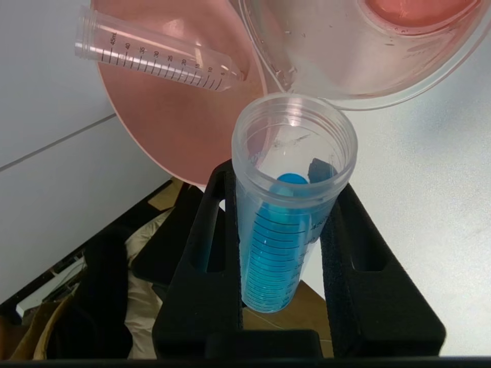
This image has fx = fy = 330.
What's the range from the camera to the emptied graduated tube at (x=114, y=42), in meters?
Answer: 0.21 meters
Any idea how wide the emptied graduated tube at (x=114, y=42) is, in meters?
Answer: 0.03 meters
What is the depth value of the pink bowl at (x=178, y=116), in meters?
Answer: 0.28 meters
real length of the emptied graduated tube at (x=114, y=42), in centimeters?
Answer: 11 centimeters
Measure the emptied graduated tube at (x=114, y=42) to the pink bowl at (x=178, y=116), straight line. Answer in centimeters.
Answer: 8 centimeters
